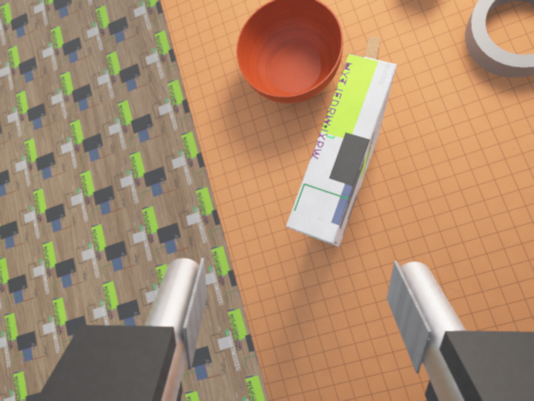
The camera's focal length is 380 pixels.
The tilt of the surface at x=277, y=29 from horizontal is 55°.
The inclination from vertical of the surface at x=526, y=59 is 90°.
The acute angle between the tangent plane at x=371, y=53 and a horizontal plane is 0°.
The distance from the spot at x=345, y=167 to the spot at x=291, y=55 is 255 mm.
